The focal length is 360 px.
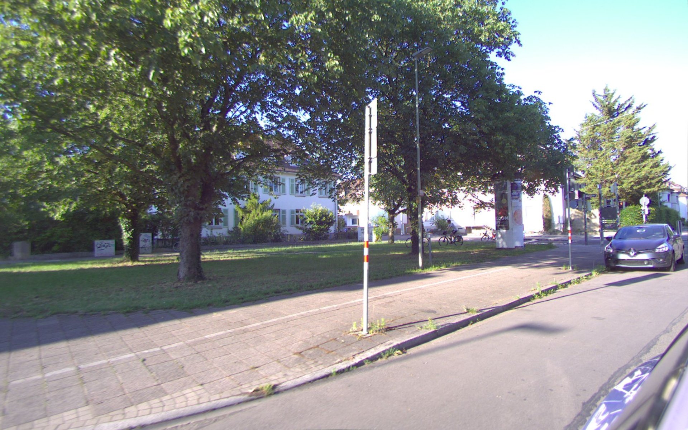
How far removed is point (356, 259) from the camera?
15717 millimetres

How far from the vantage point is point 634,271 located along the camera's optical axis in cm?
1082

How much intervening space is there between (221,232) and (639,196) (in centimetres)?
4798

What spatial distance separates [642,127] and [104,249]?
171 ft

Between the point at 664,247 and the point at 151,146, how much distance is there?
16.6 metres

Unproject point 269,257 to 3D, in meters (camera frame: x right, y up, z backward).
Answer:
(-3.68, -2.37, -18.70)

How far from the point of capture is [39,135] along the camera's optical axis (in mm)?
9073

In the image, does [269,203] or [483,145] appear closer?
[483,145]

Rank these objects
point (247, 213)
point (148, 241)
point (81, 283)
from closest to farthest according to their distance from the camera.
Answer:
point (81, 283), point (148, 241), point (247, 213)

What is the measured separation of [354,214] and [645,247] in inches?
2508

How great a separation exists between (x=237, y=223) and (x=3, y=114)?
29105 mm

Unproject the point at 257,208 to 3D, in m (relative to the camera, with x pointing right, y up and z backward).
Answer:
(-7.82, 0.27, -33.73)

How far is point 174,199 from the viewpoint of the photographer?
9733mm

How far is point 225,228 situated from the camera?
3400 centimetres

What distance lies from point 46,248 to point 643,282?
30.1 m

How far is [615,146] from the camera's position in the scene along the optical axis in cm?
4063

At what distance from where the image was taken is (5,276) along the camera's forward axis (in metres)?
12.3

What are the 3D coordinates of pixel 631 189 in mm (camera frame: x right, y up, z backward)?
(32029, 2331, -39051)

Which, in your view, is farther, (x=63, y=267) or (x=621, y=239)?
(x=63, y=267)

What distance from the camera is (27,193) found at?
1370 cm

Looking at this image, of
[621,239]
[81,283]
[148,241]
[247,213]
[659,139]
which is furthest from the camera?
[659,139]

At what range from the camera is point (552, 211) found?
45487mm

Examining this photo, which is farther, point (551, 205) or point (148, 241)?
point (551, 205)
